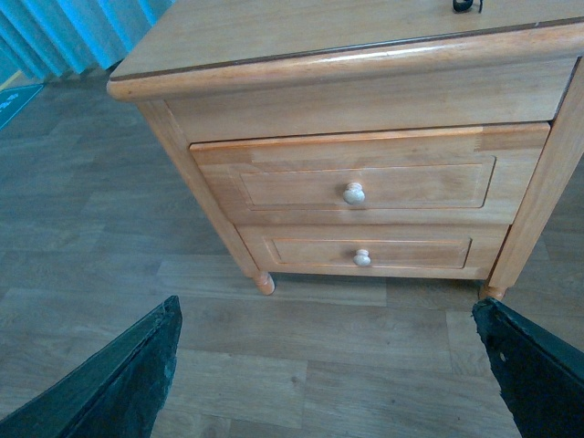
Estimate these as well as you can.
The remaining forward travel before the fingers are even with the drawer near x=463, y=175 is 28.8 cm.
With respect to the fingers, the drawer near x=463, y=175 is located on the right.
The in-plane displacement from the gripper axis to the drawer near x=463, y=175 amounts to 17.4 cm right and 8.0 cm down.
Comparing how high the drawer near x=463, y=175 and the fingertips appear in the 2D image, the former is higher.
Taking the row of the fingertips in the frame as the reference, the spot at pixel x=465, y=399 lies below it.
